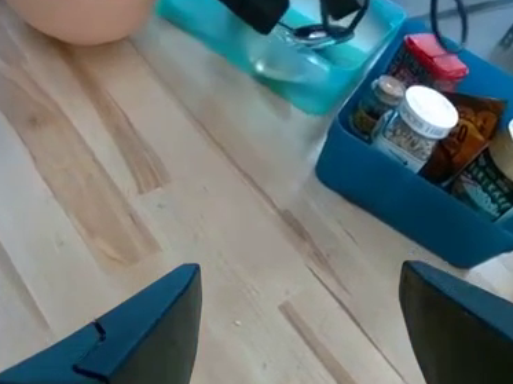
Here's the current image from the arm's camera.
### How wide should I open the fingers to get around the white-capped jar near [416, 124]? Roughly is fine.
4 cm

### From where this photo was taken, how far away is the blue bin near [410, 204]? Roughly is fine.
37 cm

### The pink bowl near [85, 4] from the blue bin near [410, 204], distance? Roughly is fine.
31 cm

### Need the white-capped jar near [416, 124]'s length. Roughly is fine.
6 cm

